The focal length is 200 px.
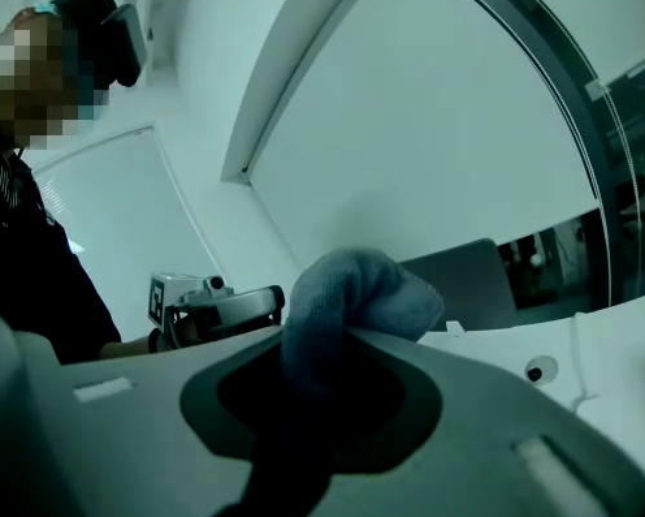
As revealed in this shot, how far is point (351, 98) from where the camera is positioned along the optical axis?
46.0 cm

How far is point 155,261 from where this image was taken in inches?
32.46

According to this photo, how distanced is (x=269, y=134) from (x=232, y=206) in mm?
478

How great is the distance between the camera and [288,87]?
56.8 cm

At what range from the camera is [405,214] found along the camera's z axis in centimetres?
56.9

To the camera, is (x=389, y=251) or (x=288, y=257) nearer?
(x=389, y=251)

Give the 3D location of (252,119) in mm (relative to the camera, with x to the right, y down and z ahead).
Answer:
(-300, -586, 683)

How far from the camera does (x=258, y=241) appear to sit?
1089 mm

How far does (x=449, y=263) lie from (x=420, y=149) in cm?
30.2

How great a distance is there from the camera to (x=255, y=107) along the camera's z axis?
62.4 centimetres

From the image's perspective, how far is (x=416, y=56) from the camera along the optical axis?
29.6 centimetres

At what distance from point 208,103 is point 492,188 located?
1218 mm

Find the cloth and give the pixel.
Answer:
(354, 298)

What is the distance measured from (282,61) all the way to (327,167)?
1.352 feet

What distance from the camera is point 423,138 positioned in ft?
1.36

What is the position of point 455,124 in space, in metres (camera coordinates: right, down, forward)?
(0.319, -0.304, 0.346)

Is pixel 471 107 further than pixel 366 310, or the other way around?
pixel 471 107

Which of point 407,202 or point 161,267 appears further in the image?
point 161,267
